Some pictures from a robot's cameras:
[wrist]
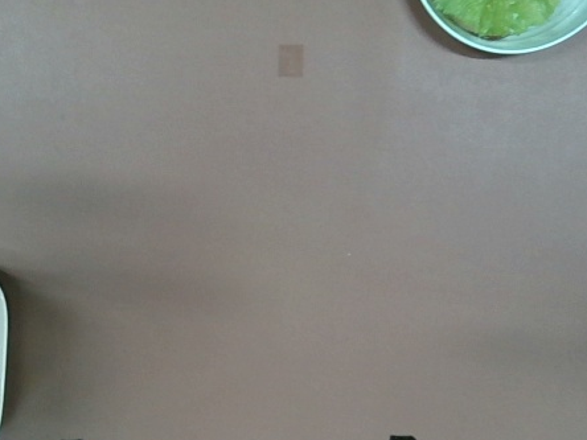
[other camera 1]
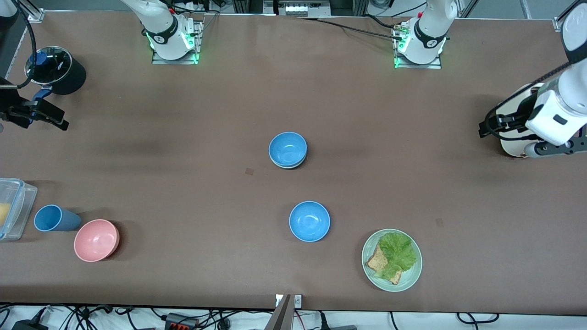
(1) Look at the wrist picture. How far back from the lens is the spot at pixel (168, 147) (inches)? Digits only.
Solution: 20.5
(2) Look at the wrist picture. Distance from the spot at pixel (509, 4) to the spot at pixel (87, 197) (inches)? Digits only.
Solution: 17.3
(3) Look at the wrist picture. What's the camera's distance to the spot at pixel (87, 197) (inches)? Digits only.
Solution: 20.8
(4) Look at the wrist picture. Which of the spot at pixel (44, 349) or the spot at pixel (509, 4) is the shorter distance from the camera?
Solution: spot at pixel (509, 4)
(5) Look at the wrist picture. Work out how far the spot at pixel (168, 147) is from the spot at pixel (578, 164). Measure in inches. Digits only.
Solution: 16.1
